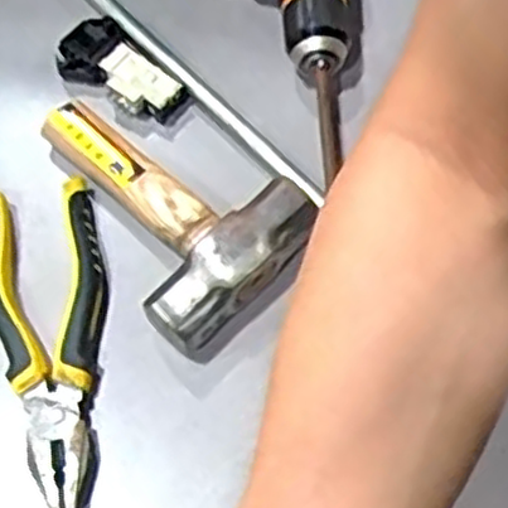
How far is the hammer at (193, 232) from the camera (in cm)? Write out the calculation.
Edges: (50, 110), (263, 294)
Physical size across the view ≈ 16.5 cm
Size in pixels = √((263 − 50)² + (294 − 110)²) = 281 px
Focal length ≈ 870 px
Distance from the camera = focal length × physical size / size in pixels = 870 × 16.5 / 281 = 51.1 cm
